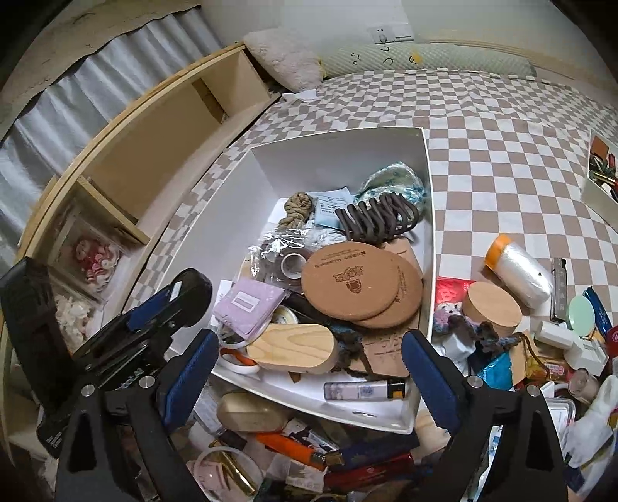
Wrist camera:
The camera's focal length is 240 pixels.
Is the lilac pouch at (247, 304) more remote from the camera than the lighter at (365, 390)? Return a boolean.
True

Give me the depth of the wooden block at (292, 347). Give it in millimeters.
Depth: 211 millimeters.

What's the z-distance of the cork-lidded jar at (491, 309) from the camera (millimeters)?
That's 170 millimeters.

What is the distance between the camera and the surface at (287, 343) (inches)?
It's 8.5 inches away.

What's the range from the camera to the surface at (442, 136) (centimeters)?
It's roughly 36.5 centimeters from the lens.

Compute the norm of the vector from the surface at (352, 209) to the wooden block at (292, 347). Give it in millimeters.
Roughly 175 millimeters.

